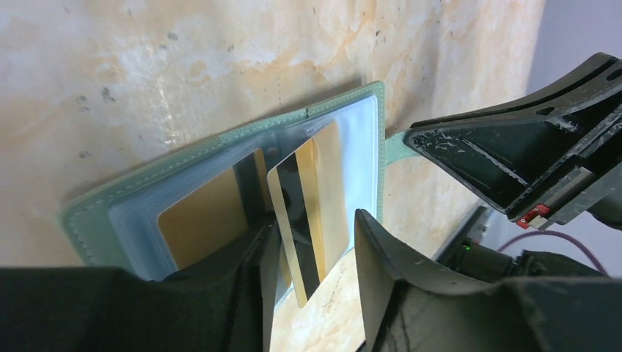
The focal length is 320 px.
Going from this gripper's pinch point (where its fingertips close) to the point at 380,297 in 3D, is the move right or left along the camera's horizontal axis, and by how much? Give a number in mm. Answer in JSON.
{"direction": "right", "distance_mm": 18}

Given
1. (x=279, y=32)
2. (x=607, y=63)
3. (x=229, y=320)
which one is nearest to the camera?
(x=229, y=320)

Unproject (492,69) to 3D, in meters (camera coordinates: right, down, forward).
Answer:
(0.198, -0.120, 0.353)

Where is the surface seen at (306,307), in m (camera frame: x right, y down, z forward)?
(-0.007, 0.087, 0.209)

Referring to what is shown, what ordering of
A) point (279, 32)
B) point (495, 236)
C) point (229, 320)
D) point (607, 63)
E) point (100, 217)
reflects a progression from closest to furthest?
point (229, 320) < point (100, 217) < point (279, 32) < point (607, 63) < point (495, 236)

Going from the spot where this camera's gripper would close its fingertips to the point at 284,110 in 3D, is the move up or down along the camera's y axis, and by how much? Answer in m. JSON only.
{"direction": "up", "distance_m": 0.050}

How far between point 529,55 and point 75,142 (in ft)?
1.837

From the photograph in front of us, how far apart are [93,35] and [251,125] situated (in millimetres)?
61

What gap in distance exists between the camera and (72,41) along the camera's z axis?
0.283 feet

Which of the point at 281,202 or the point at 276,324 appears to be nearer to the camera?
the point at 281,202

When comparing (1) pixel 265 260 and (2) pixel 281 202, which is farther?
(2) pixel 281 202

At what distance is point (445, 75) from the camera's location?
26.7cm

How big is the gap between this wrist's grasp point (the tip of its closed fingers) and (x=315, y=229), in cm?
1.7

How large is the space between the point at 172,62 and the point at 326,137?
76mm

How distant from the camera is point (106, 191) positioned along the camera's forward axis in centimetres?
10.1

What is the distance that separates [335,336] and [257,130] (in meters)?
0.191

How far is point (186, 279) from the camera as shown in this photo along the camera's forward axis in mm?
71

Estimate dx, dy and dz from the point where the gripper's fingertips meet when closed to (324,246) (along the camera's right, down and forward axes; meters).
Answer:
(0.005, 0.020, 0.028)

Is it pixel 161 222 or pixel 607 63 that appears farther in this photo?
pixel 607 63

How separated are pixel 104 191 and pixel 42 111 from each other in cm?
2.8

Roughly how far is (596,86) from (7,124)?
24.7 centimetres

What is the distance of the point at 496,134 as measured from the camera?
196 millimetres

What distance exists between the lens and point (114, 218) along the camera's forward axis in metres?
0.102

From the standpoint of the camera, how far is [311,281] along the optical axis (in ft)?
0.556

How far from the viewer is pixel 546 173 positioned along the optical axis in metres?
0.186

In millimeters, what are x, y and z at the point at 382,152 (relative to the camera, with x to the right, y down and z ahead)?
(43, -15, 207)

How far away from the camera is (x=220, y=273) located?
2.93 inches
